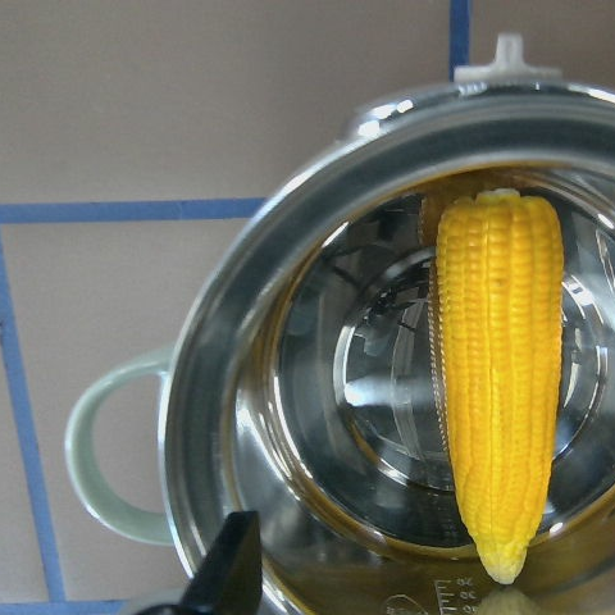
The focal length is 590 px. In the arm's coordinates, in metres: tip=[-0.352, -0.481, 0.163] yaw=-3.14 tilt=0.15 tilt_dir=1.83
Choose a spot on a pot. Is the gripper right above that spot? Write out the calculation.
Pot: pixel (297, 417)
Spot straight below the gripper: (405, 363)
Gap right in the picture ≈ -0.050 m
Gap up in the picture ≈ -0.017 m
Picture right, in the arm's axes = (cos(yaw), sin(yaw)) = (cos(-3.14), sin(-3.14)) = (-1.000, -0.002)
Picture up, in the arm's axes = (-sin(yaw), cos(yaw)) = (0.002, -1.000)
Move = gap right × picture right + gap up × picture up = -0.050 × (-1.000, -0.002) + (-0.017) × (0.002, -1.000) = (0.050, 0.017) m
Target = tip + move = (-0.352, -0.481) + (0.050, 0.017) = (-0.302, -0.464) m
Length of the move = √(0.050² + 0.017²) = 0.053 m
Lined up (within 0.02 m)? 0.053 ≥ 0.02, so no
